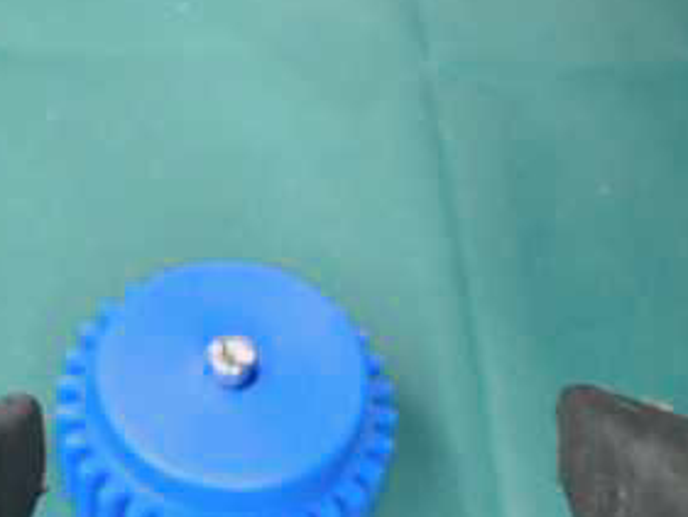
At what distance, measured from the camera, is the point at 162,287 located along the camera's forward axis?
0.439 m

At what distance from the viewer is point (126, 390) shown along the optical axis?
1.362 ft

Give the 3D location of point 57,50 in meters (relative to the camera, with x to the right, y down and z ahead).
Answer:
(-0.097, -0.070, 0.541)

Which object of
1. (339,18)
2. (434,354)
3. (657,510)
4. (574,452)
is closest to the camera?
(657,510)

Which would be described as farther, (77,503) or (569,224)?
(569,224)

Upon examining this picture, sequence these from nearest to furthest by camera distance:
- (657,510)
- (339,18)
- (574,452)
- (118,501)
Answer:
(657,510)
(574,452)
(118,501)
(339,18)

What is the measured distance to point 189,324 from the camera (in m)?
0.432

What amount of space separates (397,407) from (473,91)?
0.454 ft

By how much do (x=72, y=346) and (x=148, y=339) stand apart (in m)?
0.048

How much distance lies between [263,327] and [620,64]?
0.206m

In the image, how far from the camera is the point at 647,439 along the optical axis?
0.132 metres

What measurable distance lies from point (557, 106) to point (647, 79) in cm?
3.9

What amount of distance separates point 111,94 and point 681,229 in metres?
0.195

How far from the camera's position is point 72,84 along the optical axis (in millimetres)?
532

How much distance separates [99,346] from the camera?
1.391 feet

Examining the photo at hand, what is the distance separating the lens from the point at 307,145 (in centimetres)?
53.1

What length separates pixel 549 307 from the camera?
0.503 metres

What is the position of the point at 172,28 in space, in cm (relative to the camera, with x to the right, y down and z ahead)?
(-5.9, -7.9, 55.6)

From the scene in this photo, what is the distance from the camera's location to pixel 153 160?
0.516 m

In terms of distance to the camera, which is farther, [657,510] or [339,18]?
[339,18]

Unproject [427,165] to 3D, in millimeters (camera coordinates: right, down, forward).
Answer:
(28, -31, 534)

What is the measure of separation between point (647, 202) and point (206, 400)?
19.2 centimetres

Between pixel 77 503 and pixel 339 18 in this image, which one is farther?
pixel 339 18
